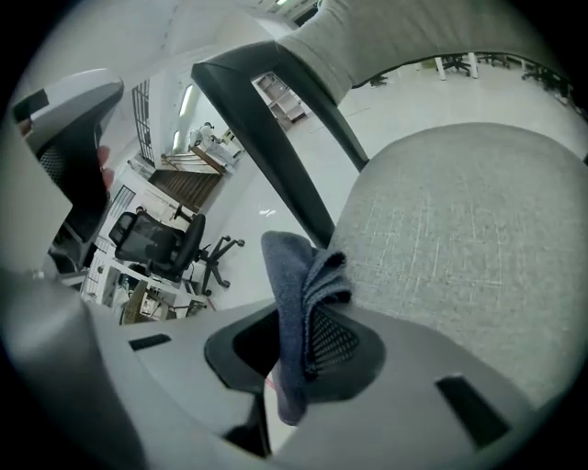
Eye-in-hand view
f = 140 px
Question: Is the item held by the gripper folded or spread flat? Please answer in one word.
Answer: Folded

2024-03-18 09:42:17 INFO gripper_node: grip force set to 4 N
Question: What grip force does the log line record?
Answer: 4 N

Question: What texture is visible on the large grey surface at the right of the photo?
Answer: A woven, flecked texture

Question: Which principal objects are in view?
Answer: A dark blue-grey cloth, a grey upholstered chair, a black office chair and parts of a gripper are in view.

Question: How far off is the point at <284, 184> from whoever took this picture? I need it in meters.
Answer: Estimated at 0.12 m.

